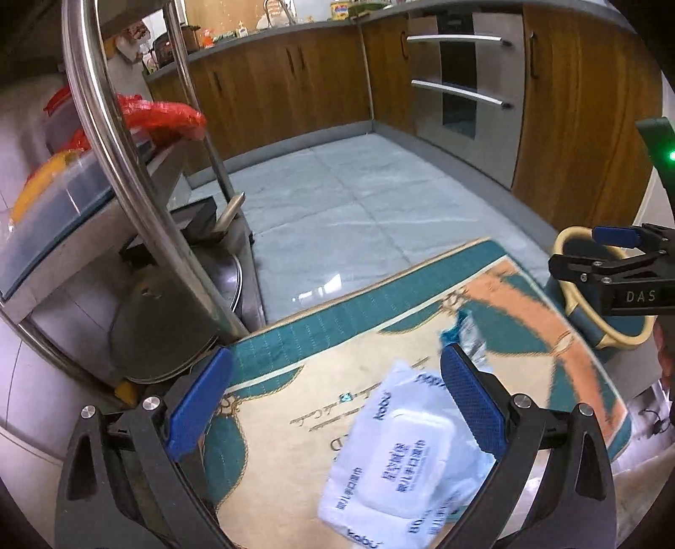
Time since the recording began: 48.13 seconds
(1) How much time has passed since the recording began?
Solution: 48.13 seconds
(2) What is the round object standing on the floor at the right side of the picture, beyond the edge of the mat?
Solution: It is a dark bin or bucket with a pale yellow rim.
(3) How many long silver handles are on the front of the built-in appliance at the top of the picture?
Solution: There are two long silver handles.
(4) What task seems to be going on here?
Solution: The gripper seems to be picking up or putting down a soft white pack on the floor mat.
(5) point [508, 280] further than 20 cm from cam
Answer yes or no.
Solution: yes
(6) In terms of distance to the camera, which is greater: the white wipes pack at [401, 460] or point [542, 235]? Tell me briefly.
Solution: For the white wipes pack at [401, 460] versus point [542, 235], the deeper object is point [542, 235].
